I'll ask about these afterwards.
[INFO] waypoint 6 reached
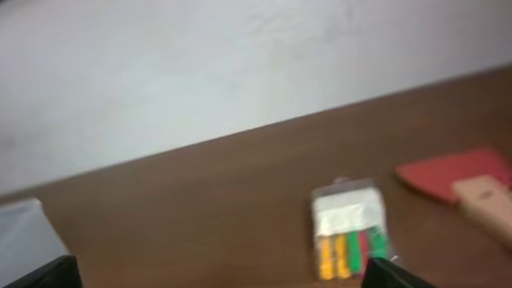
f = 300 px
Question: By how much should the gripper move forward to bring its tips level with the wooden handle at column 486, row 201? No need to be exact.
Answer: about 6 inches

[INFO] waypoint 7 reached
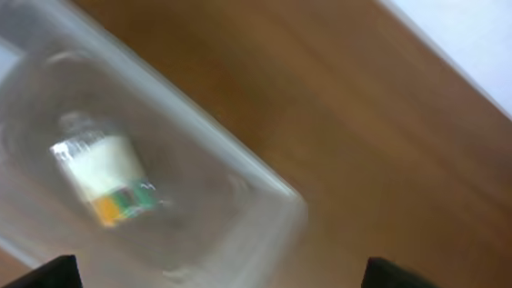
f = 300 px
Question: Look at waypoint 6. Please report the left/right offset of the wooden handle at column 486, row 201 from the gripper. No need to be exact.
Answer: right by 10 inches

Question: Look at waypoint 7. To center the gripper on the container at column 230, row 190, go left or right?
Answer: right

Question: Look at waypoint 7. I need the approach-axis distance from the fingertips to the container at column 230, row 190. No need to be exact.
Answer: about 10 inches

